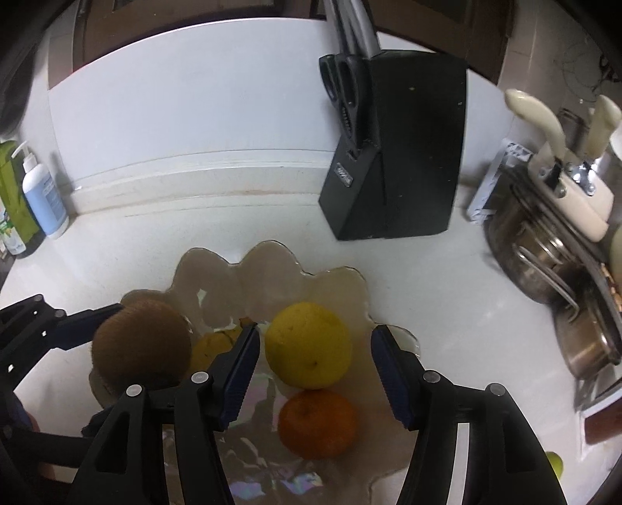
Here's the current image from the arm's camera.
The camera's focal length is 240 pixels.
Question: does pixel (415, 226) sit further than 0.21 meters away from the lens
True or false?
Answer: True

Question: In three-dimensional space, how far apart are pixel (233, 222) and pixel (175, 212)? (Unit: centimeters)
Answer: Around 9.2 centimeters

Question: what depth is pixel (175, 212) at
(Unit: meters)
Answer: Around 0.283 meters

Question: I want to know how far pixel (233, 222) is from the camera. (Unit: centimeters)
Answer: Around 28.2 centimeters

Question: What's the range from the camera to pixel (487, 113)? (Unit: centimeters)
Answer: Around 24.9 centimeters

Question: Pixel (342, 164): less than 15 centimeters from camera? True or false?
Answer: False

